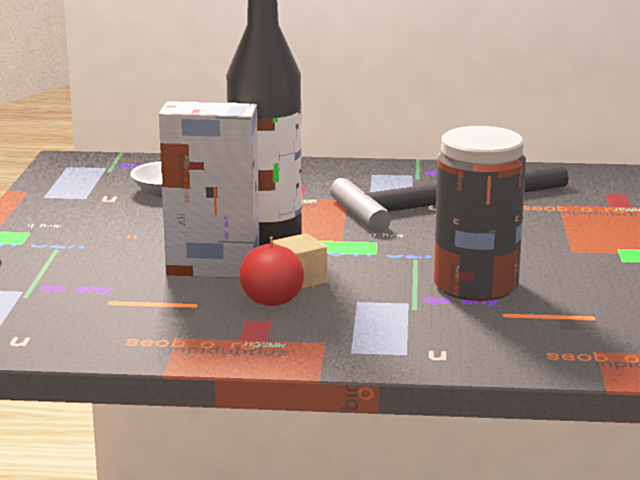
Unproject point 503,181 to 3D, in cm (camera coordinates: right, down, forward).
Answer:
(17.0, -5.4, 127.7)

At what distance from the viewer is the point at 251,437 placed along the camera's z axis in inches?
83.95

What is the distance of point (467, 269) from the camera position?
4.295 ft

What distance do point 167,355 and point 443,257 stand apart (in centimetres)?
28.8

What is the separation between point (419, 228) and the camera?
150.5 centimetres

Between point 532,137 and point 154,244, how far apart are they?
67.6 centimetres

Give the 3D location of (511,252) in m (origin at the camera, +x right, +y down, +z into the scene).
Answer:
(0.183, 0.012, 1.312)

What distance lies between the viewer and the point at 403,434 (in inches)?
83.10

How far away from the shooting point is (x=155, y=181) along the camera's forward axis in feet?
5.349

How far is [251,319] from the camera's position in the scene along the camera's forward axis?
1.287 meters

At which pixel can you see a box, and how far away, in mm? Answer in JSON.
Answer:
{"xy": [209, 187], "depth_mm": 1343}

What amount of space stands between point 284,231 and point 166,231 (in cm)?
12.9

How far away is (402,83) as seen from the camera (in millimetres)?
1906

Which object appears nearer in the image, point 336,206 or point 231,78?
point 231,78

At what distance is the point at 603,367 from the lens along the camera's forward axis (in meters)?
1.196

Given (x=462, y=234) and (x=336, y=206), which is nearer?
(x=462, y=234)

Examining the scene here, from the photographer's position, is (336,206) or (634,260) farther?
(336,206)

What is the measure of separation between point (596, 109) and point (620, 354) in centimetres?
74.5
